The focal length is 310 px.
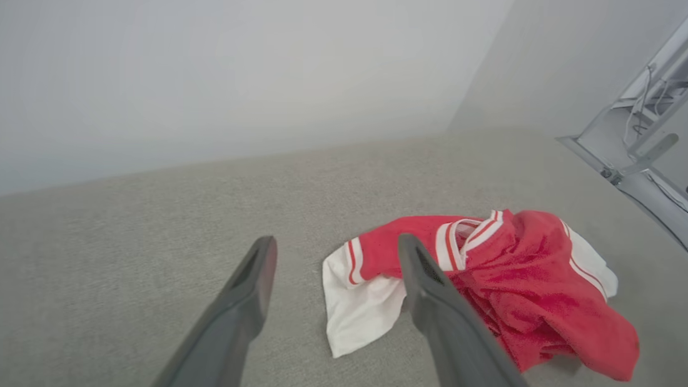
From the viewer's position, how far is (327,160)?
1.400 ft

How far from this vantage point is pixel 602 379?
296mm

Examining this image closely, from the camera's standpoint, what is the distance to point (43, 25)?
30.7cm

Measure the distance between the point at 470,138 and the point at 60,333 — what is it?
58.9cm

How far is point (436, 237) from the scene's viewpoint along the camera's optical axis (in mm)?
280

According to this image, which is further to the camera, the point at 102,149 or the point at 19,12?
the point at 102,149

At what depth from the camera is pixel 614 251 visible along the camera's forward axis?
1.382 ft

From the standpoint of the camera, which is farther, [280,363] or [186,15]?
[186,15]

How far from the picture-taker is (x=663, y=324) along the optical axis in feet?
1.177

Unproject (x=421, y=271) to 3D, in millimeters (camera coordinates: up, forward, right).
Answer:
(-22, 88, 22)

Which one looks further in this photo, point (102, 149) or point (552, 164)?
point (552, 164)

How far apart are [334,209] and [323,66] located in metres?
0.280

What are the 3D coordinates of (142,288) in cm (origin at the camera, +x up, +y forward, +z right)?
(-8.3, 26.2, -17.6)

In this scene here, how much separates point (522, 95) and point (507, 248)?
84.8cm

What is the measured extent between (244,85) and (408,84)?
0.337 meters

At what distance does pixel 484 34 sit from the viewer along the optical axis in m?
0.628

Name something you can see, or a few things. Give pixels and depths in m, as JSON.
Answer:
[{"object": "garment", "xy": [505, 289], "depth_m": 0.269}]

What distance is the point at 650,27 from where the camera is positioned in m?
0.925
